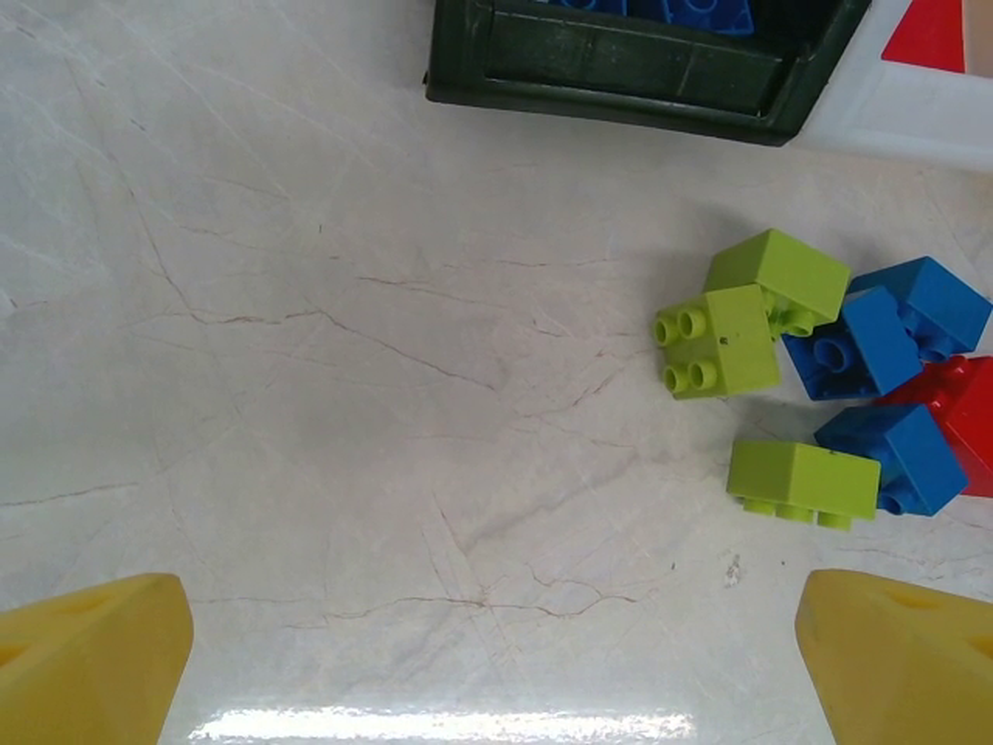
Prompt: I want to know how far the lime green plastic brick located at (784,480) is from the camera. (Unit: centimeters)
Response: 18.5 centimeters.

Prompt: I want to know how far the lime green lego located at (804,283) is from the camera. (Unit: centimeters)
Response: 18.9 centimeters.

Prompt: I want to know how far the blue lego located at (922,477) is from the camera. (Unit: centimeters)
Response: 19.3 centimeters.

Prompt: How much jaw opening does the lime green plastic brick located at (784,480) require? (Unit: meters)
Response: 0.023 meters.

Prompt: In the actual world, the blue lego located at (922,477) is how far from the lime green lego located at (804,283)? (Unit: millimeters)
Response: 73 millimeters.

